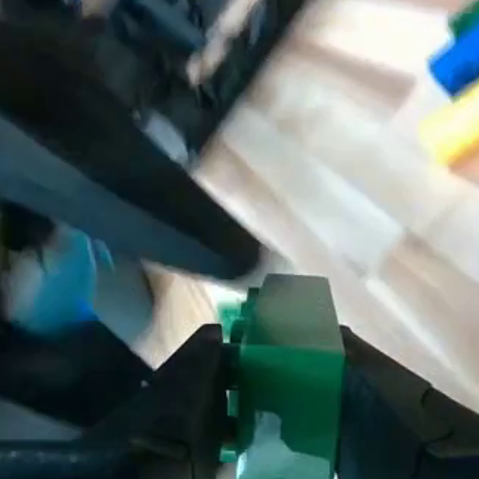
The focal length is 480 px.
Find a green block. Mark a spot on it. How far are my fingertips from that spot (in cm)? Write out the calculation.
Where the fingertips would meet: at (271, 344), depth: about 11.0 cm
Green block: at (290, 368), depth: about 8.4 cm
Forward = object depth - fingertip depth = 8.4 - 11.0 = -2.6 cm
Right of the fingertips: about 0.1 cm
Down from the fingertips: about 0.0 cm
Straight-line distance = sqrt(forward^2 + right^2 + down^2) = sqrt((-2.6)^2 + 0.1^2 + 0.0^2) = 2.6 cm
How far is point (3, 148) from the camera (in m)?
0.09
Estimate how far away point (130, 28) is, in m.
0.47
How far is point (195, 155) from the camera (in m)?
0.55
